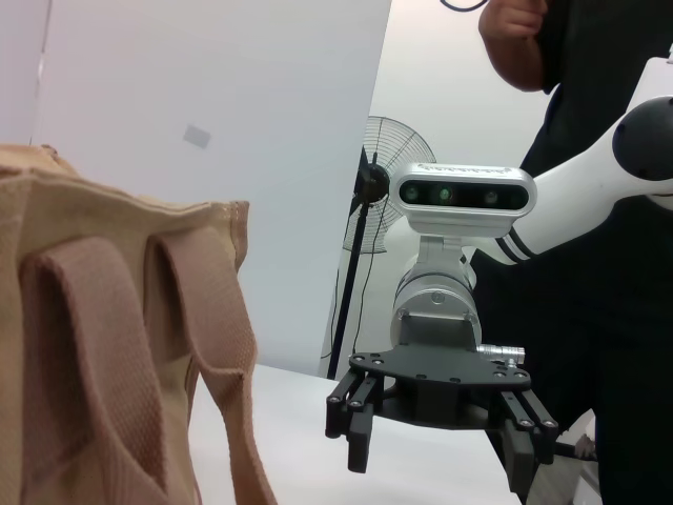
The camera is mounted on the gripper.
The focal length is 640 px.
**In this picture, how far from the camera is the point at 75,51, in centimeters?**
Around 79.3cm.

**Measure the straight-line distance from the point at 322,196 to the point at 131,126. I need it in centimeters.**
Around 25.2cm.

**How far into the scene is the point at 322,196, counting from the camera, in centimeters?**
Around 80.5cm.

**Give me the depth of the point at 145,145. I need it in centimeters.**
Around 80.5cm.

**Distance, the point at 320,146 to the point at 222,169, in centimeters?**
Around 12.6cm.

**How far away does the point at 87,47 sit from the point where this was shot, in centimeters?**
Around 79.2cm.

